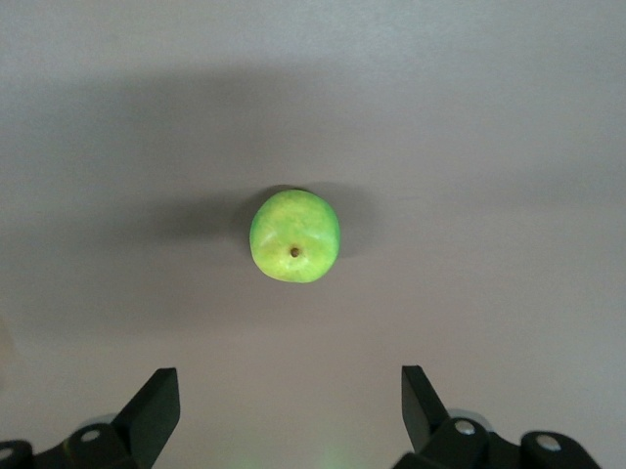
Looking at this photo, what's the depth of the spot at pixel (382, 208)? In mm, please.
370
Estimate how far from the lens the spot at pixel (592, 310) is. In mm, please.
434
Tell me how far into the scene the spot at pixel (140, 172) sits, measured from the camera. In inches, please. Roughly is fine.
14
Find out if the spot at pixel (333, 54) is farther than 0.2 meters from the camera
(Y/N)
Y
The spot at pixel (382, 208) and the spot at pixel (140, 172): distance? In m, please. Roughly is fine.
0.23
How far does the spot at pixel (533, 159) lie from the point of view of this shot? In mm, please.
353
